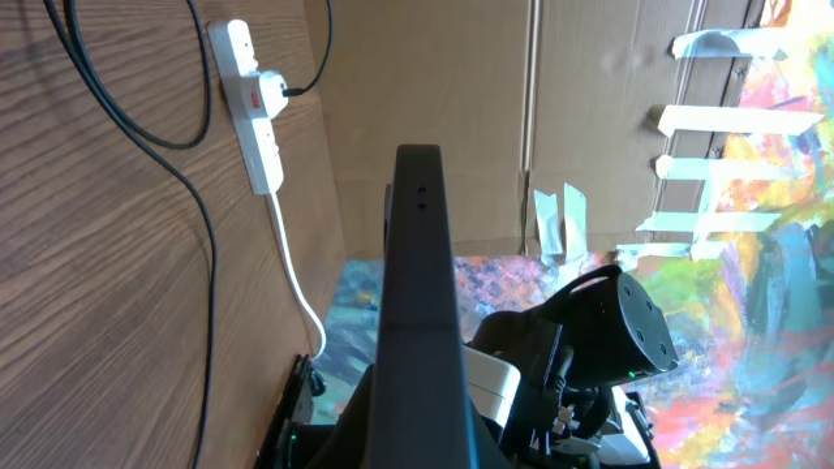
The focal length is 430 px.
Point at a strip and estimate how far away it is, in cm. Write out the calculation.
Pixel: (710, 43)
Endpoints: (673, 43), (785, 43)
Apparent size = 785 - 673 = 112 px
True size ~ 20.9 cm
Depth = focal length * true size / apparent size = 430 * 20.9 / 112 = 80.2 cm
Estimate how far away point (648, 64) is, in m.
0.828
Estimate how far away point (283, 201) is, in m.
0.653
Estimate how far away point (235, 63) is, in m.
0.470
